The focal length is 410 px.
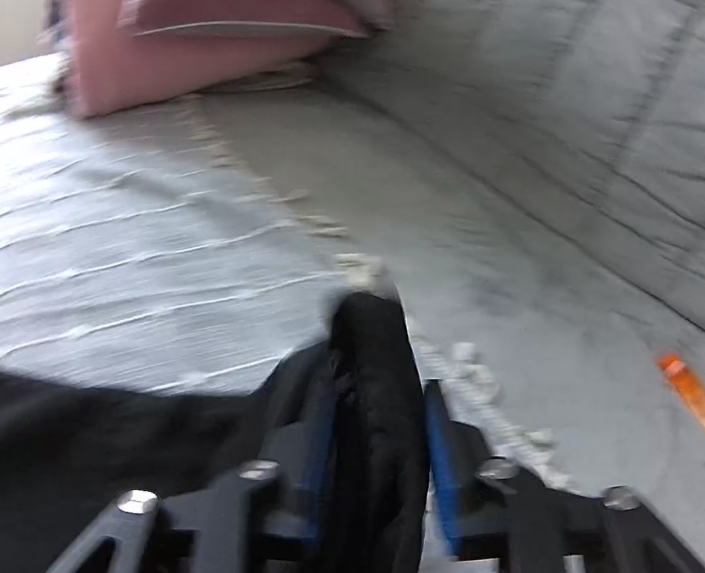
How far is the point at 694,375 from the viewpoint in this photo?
0.34 meters

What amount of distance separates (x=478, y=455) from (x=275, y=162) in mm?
486

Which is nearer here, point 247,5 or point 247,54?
point 247,5

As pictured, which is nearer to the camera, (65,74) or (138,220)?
(138,220)

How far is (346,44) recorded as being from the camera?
735 millimetres

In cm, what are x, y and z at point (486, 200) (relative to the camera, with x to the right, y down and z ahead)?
(18.6, -12.0, 54.1)

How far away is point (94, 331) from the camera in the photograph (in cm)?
26.8

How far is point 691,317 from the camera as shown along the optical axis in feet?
1.29

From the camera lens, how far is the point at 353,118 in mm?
691

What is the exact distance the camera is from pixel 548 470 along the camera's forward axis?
0.25 m

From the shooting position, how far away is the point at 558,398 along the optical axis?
0.31 metres

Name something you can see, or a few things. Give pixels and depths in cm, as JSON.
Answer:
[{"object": "grey quilted headboard", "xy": [644, 52], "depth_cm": 35.9}, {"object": "orange tag", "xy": [694, 398], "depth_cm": 31.5}, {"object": "pale bedspread", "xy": [65, 232], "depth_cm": 33.6}]

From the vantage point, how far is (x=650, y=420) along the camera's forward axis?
0.990 feet

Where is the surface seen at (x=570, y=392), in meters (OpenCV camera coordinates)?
(0.190, 0.094, 0.316)

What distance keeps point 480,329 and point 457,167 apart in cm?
33.4

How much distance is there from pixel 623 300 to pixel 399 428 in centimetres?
45.3

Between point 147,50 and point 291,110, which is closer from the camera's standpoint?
point 147,50

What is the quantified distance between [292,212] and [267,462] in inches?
14.71
